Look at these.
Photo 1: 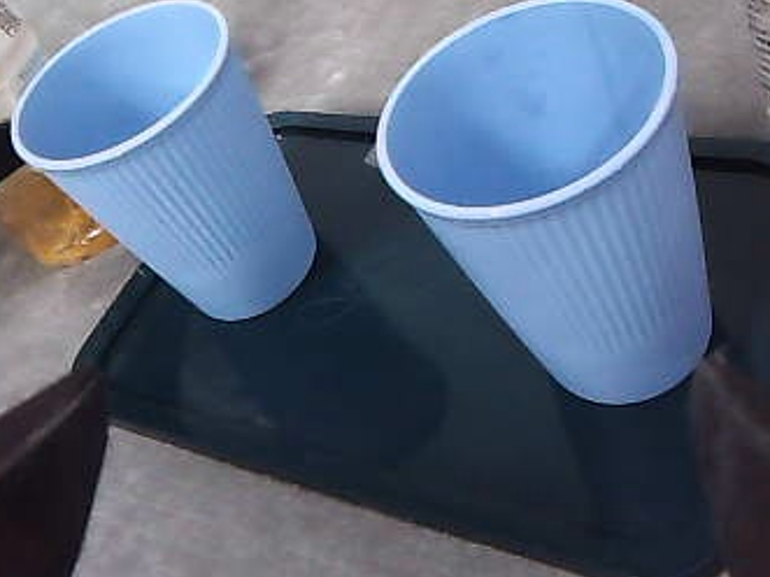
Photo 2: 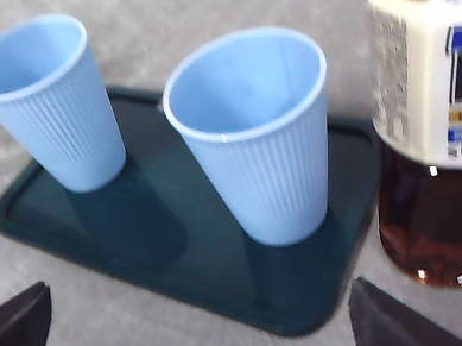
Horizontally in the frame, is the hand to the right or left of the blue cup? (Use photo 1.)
left

